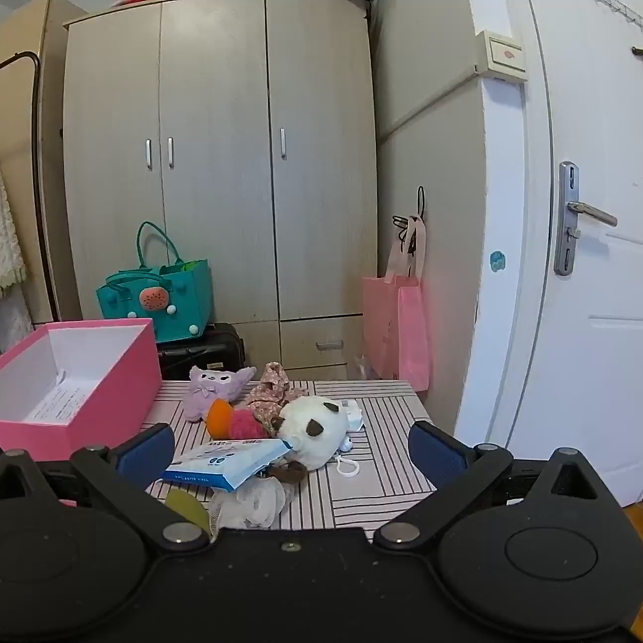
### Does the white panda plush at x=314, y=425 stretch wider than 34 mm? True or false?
True

